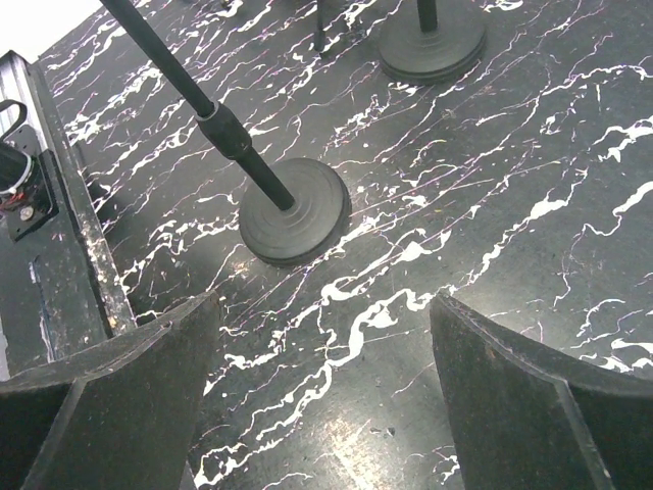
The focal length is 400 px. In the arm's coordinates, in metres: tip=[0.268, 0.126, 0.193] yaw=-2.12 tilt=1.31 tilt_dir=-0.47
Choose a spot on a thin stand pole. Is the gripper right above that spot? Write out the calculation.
Thin stand pole: at (222, 130)
Where the gripper would land: (394, 369)
Offset right in the image: about -0.082 m
Offset up in the image: about 0.136 m
Image right, in the arm's axes = (cos(yaw), sin(yaw)) = (cos(-2.12), sin(-2.12)) = (-0.522, -0.853)
Image up, in the arm's axes = (-sin(yaw), cos(yaw)) = (0.853, -0.522)
Move = offset right * image right + offset up * image up = -0.082 * (-0.522, -0.853) + 0.136 * (0.853, -0.522) = (0.159, -0.001) m
New position = tip + move = (0.268, 0.126) + (0.159, -0.001) = (0.427, 0.125) m
Length of the move = sqrt(0.159^2 + (-0.001)^2) = 0.159 m
Lined up (within 0.02 m)? 0.159 >= 0.02, so no
